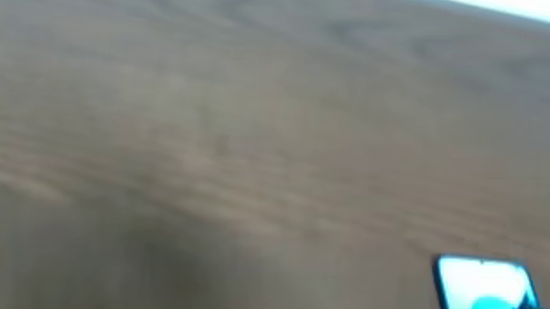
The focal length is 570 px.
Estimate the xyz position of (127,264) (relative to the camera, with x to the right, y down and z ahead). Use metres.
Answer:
(-0.096, 0.071, 0.360)

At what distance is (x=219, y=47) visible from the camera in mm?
509

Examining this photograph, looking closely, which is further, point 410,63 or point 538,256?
point 410,63

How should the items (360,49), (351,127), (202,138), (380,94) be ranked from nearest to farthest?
(202,138)
(351,127)
(380,94)
(360,49)

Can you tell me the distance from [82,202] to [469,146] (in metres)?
0.339

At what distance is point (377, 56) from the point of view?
1.856 feet

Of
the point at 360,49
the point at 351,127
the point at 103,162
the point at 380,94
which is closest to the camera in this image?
the point at 103,162

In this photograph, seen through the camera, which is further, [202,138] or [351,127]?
[351,127]

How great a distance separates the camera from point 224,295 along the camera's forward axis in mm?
366

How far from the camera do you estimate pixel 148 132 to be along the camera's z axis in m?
0.428

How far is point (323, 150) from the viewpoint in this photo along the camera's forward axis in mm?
469

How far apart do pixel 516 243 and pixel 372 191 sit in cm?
12.2

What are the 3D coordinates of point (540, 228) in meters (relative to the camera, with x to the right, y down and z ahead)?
(0.217, 0.060, 0.483)

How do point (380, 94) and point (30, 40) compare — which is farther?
point (380, 94)

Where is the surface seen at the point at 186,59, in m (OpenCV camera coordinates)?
(-0.078, -0.083, 0.488)

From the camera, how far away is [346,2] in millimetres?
610

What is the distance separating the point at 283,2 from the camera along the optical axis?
1.902ft

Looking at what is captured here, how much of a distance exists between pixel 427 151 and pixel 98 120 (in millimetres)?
280

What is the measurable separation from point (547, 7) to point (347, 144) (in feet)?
1.236

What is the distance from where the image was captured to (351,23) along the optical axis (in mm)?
590

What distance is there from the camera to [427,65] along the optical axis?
58.0 cm

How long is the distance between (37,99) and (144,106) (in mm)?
82

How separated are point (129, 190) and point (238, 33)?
206 mm
